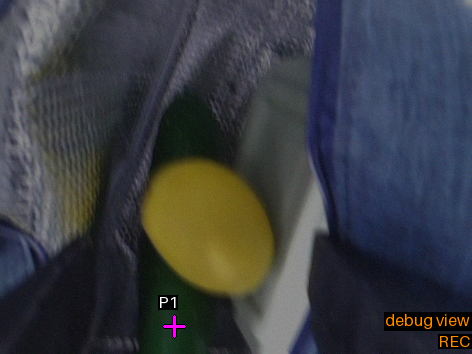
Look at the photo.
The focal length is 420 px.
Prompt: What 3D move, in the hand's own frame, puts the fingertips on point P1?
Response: 0.4 in left / 2.5 in down / 1.6 in forward

